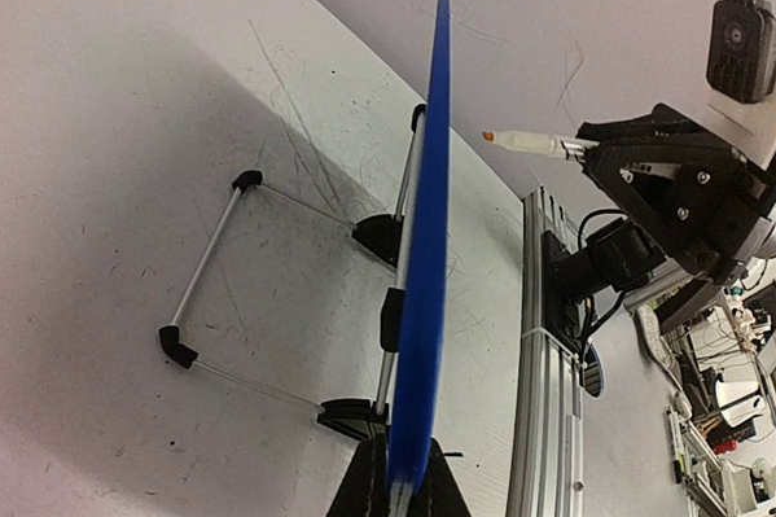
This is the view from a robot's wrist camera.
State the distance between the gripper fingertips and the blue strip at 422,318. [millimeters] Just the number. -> 47
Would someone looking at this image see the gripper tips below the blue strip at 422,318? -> yes
